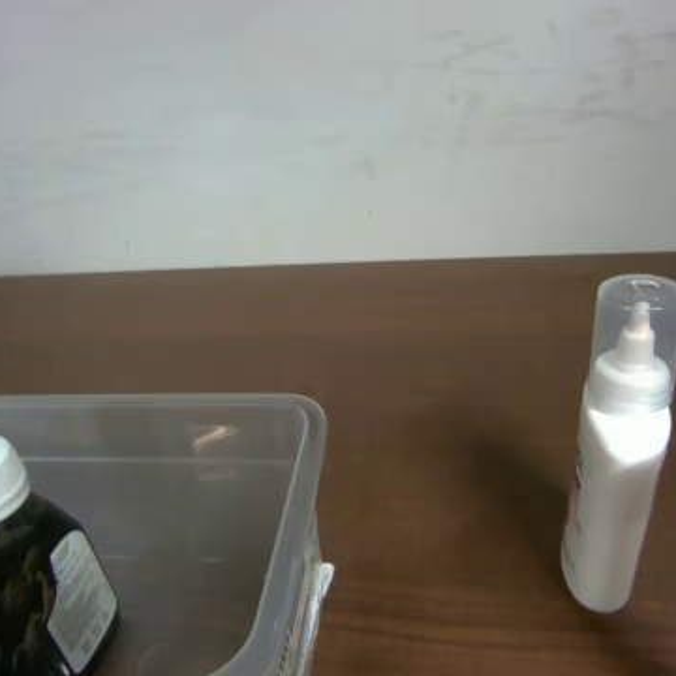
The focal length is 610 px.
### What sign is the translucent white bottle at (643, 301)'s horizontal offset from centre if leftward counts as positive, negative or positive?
Negative

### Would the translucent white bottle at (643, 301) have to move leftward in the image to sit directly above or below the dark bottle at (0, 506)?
Yes

